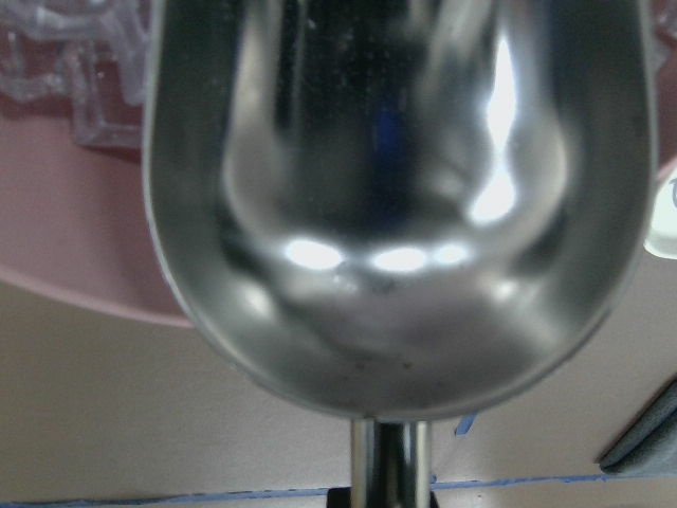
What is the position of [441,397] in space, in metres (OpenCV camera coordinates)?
(0.019, 0.028, 0.093)

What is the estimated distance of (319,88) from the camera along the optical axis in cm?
9.3

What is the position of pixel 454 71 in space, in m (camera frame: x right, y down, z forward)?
(0.022, -0.035, 0.096)

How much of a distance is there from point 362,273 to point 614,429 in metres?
0.388

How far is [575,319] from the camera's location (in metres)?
0.096

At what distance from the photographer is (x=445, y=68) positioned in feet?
0.312

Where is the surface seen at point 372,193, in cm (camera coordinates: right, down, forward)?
(0.6, -1.1, 9.5)

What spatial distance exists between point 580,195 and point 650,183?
0.017 m

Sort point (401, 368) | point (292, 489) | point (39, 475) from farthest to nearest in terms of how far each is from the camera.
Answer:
point (292, 489) > point (39, 475) > point (401, 368)

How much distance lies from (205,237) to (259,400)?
0.713 feet

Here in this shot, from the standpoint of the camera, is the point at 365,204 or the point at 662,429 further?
the point at 662,429

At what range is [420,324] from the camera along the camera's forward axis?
0.093 metres

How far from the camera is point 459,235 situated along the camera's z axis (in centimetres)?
9.5

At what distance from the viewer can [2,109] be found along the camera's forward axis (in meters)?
0.113

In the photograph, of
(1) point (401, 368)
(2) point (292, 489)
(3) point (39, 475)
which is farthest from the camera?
(2) point (292, 489)

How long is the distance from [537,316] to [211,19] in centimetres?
8.5

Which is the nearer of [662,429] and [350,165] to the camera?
[350,165]

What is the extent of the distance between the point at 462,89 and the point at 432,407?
62 mm

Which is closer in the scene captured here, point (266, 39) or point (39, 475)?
point (266, 39)

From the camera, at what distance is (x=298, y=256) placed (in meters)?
0.095

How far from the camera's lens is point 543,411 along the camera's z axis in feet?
1.161

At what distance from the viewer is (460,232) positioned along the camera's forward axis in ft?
0.312

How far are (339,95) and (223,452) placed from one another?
0.943ft
